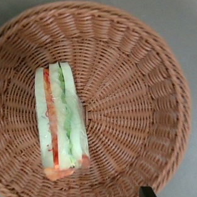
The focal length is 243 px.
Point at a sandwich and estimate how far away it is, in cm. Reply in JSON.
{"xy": [60, 123], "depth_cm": 26.9}
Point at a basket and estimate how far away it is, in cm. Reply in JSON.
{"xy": [148, 83], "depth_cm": 33.9}
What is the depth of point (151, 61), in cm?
31.1
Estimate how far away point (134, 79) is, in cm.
33.9
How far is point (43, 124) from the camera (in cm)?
27.0
